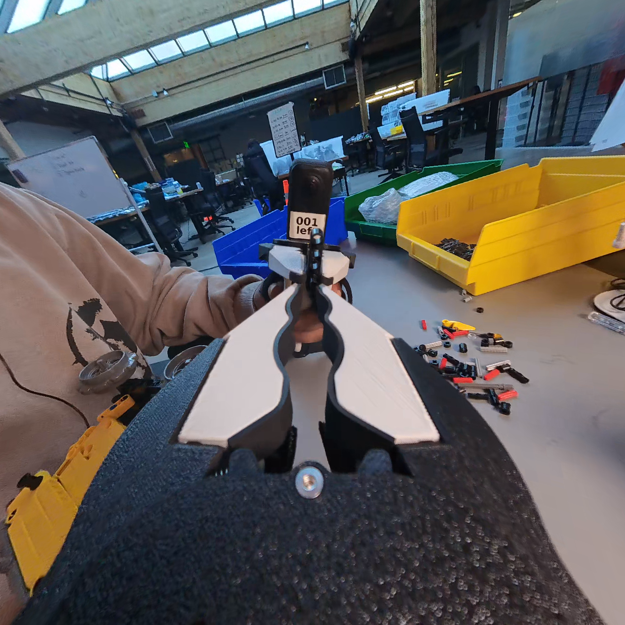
In this image, the depth of the point at (589, 360) is roughly 238 mm.
A string stretched from the point at (175, 382) to the point at (457, 3) would measure 8183 mm.
The distance from the camera to the point at (569, 37) exceeds that to the point at (126, 338) by 3195 mm.
The point at (126, 338) and the point at (569, 37) sit about 6121 mm from each other.
